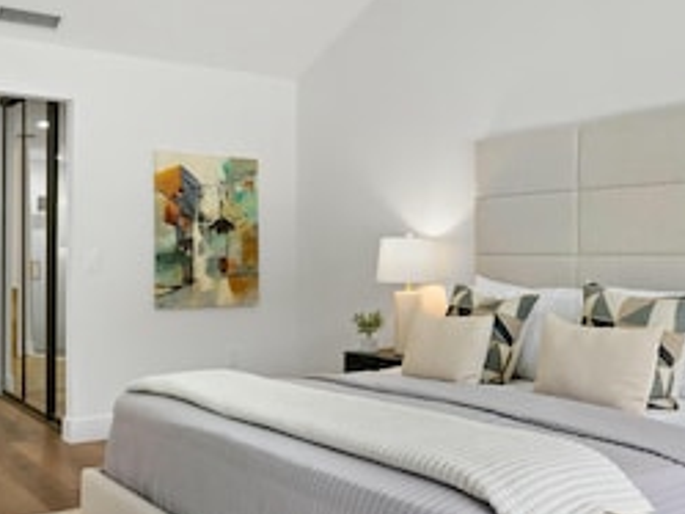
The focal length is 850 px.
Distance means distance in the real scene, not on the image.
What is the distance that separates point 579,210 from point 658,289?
57 cm

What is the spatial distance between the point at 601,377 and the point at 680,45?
162cm

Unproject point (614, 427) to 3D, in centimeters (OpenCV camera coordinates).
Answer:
(79, 50, 244)

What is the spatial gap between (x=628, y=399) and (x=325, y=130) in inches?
135

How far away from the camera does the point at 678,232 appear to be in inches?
140

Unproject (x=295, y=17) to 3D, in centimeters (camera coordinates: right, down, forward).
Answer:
(-29, -152, 540)

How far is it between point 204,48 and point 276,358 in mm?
2181

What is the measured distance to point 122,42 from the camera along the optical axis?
5.21m

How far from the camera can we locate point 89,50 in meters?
5.22

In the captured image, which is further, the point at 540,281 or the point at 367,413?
the point at 540,281

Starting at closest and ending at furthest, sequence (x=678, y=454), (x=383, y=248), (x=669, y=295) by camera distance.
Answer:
(x=678, y=454), (x=669, y=295), (x=383, y=248)

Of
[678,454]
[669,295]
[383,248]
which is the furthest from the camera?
[383,248]

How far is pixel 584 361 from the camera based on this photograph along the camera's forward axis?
2.96m

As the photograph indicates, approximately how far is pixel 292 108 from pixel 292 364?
1836 mm

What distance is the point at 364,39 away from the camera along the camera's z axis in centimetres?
545

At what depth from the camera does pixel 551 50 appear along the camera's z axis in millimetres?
4203

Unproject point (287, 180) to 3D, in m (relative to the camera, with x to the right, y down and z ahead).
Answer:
(-0.39, -0.55, 6.07)

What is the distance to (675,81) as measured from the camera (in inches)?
144

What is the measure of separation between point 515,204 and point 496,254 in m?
0.29

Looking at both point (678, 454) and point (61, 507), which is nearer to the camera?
point (678, 454)

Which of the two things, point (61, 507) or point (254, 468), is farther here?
point (61, 507)

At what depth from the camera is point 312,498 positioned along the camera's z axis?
6.86 ft

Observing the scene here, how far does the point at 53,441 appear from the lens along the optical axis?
522 centimetres
